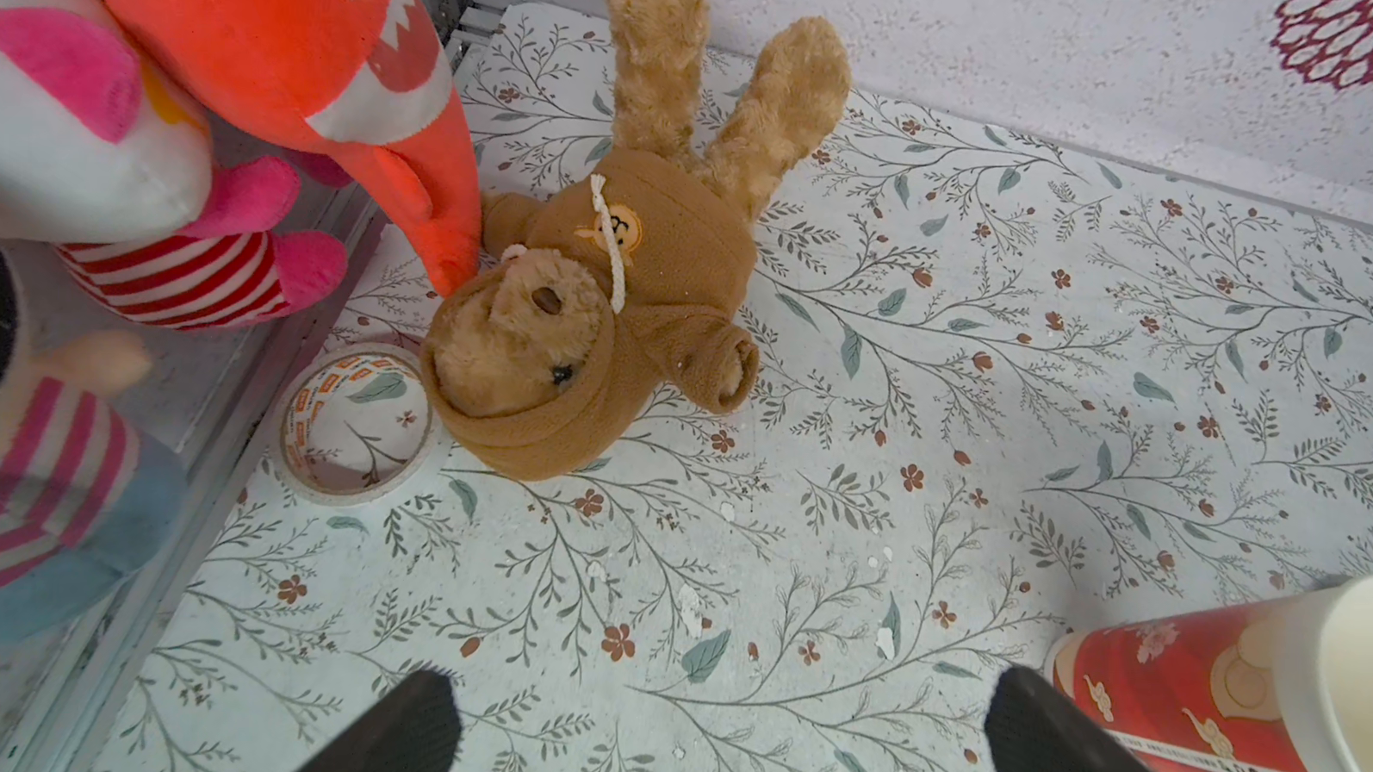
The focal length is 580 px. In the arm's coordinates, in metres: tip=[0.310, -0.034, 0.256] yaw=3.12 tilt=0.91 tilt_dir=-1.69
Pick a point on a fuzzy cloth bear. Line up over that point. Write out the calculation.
Fuzzy cloth bear: at (593, 278)
Going straight down, the gripper lands at: (687, 670)
Gap right in the picture ≈ -0.056 m
Gap up in the picture ≈ 0.170 m
Picture right, in the arm's axes = (cos(yaw), sin(yaw)) = (cos(3.12), sin(3.12)) = (-1.000, 0.022)
Picture up, in the arm's axes = (-sin(yaw), cos(yaw)) = (-0.022, -1.000)
Move = gap right · picture right + gap up · picture up = -0.056 · (-1.000, 0.022) + 0.170 · (-0.022, -1.000) = (0.052, -0.171) m
Goal = tip + move = (0.310, -0.034) + (0.052, -0.171) = (0.362, -0.205) m
Length of the move = √(0.052² + (-0.171)²) = 0.179 m
Lined up before the move (within 0.02 m)? 0.179 ≥ 0.02, so no
